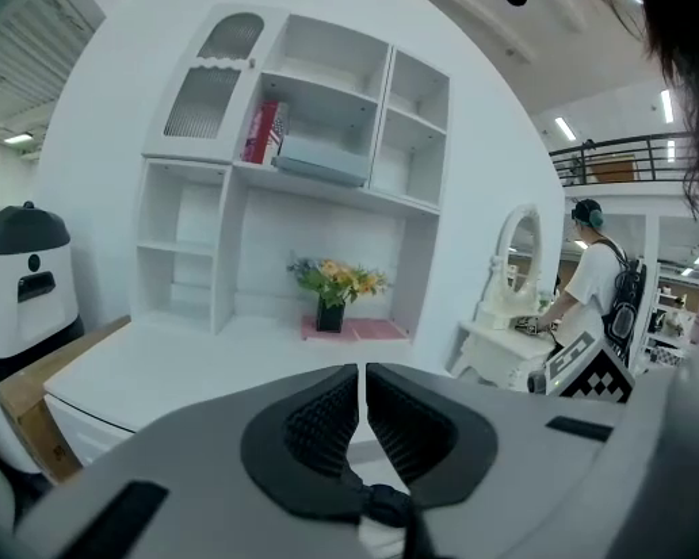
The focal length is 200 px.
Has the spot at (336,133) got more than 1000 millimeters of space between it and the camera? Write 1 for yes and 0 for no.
0

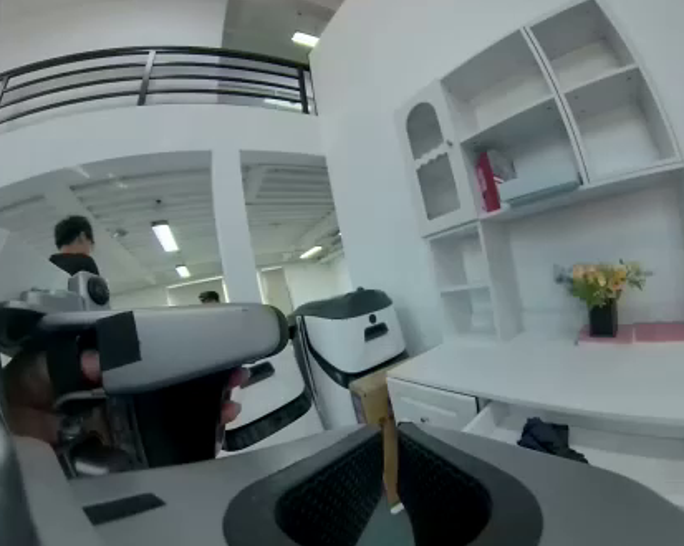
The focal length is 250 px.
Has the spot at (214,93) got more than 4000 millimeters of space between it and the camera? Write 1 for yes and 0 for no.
0

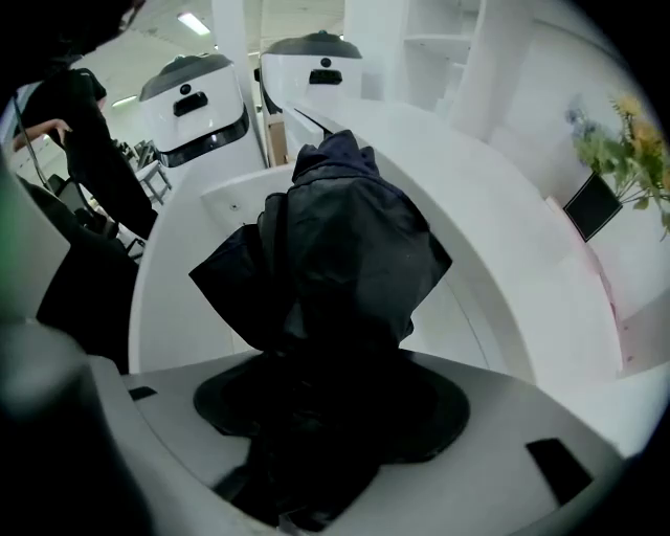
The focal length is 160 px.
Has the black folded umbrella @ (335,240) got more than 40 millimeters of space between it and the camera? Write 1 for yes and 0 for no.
1

